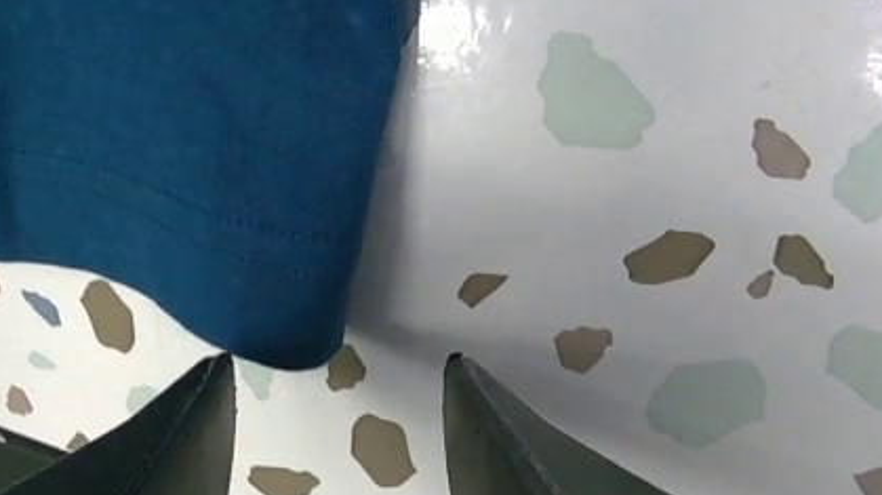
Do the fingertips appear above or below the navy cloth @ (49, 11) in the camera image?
below

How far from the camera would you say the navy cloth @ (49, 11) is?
0.152 metres

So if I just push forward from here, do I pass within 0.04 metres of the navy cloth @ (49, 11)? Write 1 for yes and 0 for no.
0

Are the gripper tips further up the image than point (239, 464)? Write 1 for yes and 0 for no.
1

